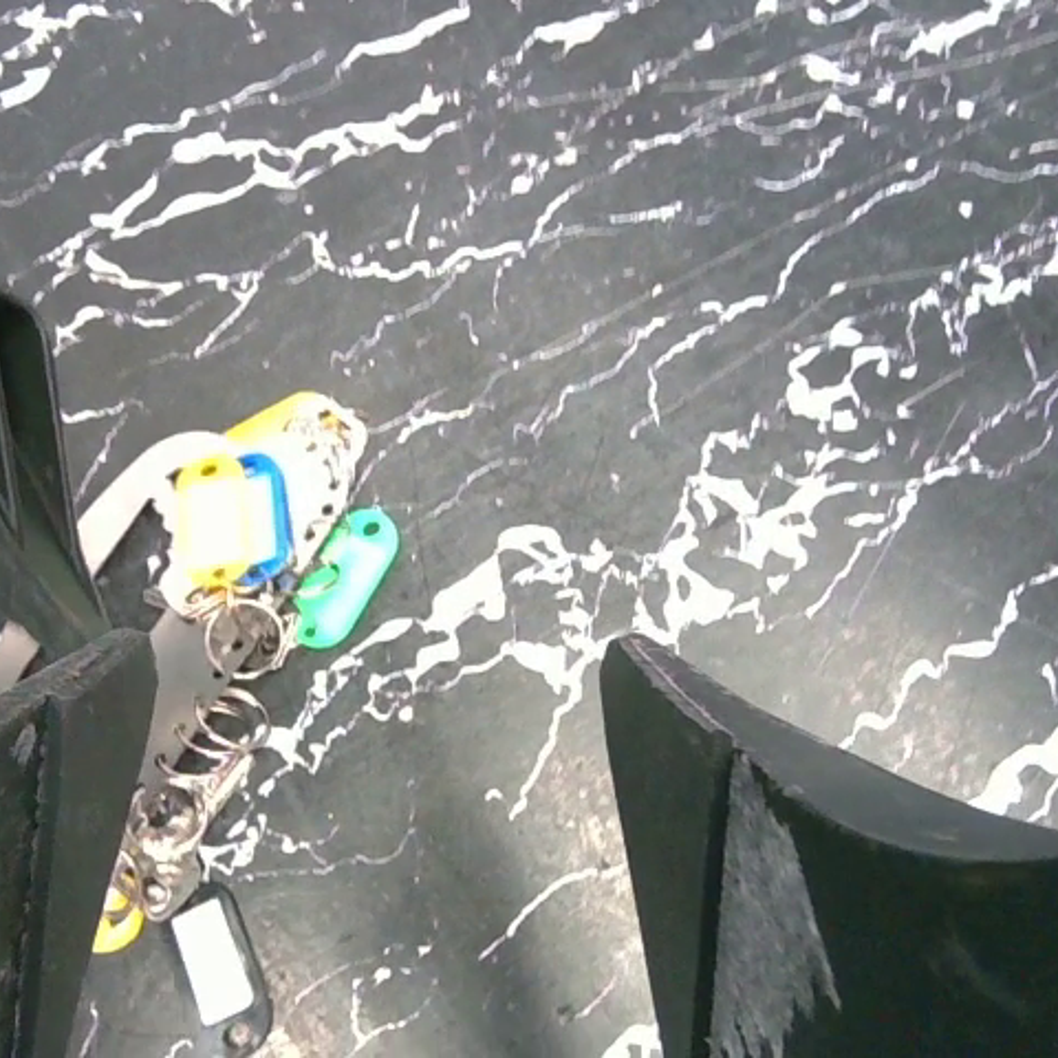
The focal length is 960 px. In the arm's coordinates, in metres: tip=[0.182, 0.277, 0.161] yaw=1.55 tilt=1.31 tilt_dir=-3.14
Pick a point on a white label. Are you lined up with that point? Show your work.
White label: pixel (203, 935)
Going straight down, the gripper lands at: (434, 808)
Error right in the image ≈ -0.066 m
Error up in the image ≈ -0.034 m
Image right, in the arm's axes = (cos(yaw), sin(yaw)) = (cos(1.55), sin(1.55)) = (0.021, 1.000)
Image up, in the arm's axes = (-sin(yaw), cos(yaw)) = (-1.000, 0.021)
Move = error right × image right + error up × image up = -0.066 × (0.021, 1.000) + (-0.034) × (-1.000, 0.021) = (0.033, -0.067) m
Target = tip + move = (0.182, 0.277) + (0.033, -0.067) = (0.215, 0.210) m
Distance to move = √(0.033² + (-0.067)²) = 0.075 m
Lined up (within 0.02 m)? 0.075 ≥ 0.02, so no
